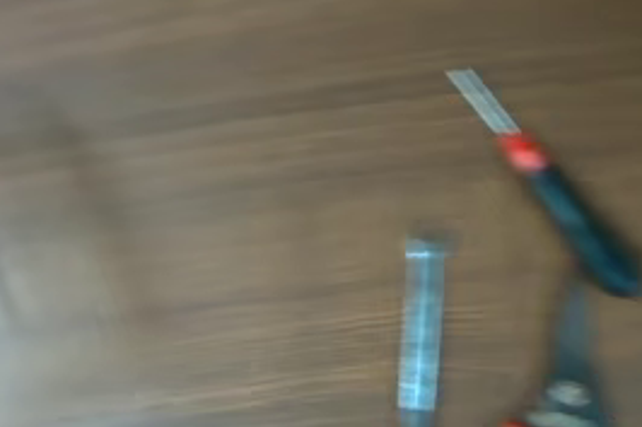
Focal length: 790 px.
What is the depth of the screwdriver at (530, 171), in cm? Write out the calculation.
True size ≈ 14.9 cm
Edge pixels: (447, 76), (636, 292)
Size in the image = √((636 - 447)² + (292 - 76)²) = 287 px
Depth = focal length × true size / size in the image = 790 × 14.9 / 287 = 41.0 cm
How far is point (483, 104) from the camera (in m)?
0.415
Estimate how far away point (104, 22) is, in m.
0.446
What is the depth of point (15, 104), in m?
0.438
